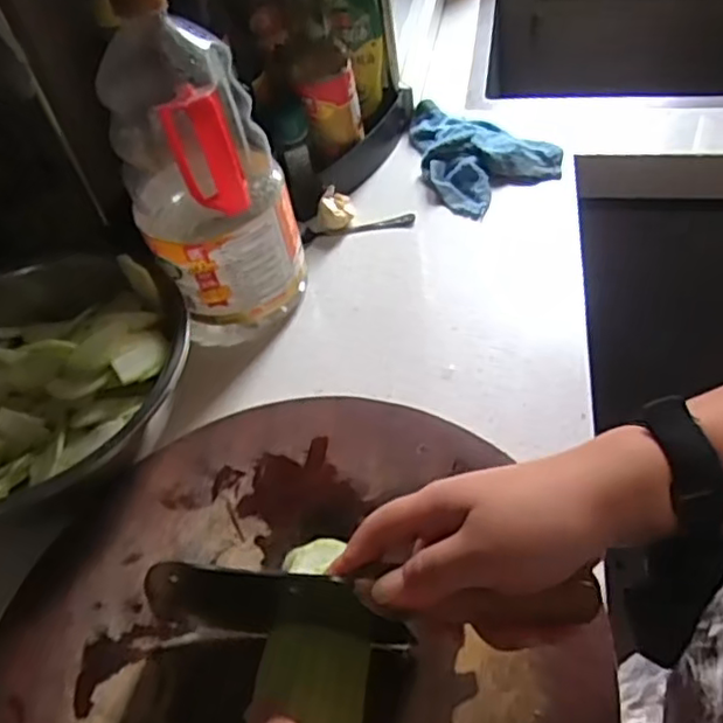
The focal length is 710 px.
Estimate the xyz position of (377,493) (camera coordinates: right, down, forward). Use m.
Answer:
(0.013, 0.081, 0.467)

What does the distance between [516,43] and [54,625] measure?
1.042 meters

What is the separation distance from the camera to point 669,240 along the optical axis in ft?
2.639

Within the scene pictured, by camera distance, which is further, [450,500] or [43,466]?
[43,466]

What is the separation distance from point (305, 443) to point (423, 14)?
71.5 cm

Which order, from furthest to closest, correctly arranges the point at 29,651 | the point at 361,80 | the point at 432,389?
the point at 361,80 > the point at 432,389 > the point at 29,651

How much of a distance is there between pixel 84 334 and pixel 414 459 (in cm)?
25.7

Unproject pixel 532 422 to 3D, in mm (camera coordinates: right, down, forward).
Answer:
(128, 43, 527)

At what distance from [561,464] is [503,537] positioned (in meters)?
0.044

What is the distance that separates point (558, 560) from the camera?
30.7cm

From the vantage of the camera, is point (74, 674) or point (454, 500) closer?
point (454, 500)

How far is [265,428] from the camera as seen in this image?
0.514 m

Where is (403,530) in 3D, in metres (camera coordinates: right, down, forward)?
(0.021, 0.076, 0.339)

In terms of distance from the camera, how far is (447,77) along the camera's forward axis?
3.313 ft

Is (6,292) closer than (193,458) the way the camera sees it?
No

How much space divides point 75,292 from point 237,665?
1.041ft

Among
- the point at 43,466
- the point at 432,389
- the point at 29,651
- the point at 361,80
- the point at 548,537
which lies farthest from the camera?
the point at 361,80

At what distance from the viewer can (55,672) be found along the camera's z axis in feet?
1.416

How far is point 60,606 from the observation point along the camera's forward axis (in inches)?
17.95

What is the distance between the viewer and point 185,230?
62.8 centimetres

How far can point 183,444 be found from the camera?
512 millimetres

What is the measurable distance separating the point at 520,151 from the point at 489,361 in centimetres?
26.1

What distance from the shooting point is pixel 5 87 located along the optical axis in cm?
51.8
